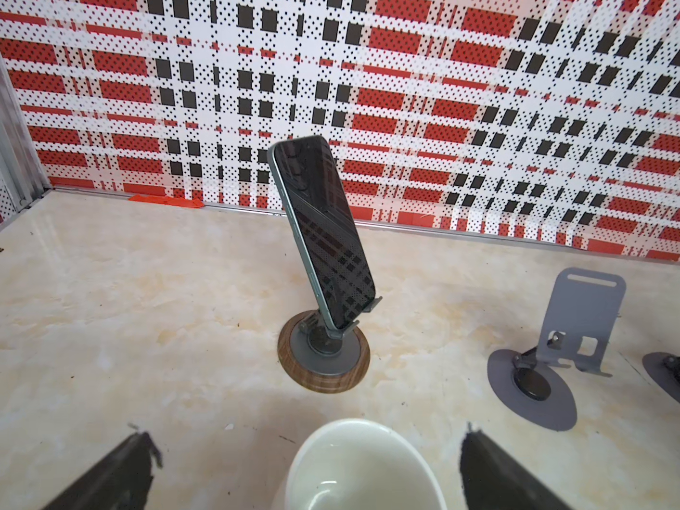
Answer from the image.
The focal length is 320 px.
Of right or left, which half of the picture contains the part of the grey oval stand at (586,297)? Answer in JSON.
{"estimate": "right"}
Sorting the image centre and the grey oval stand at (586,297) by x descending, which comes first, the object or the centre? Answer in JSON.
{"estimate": "the object"}
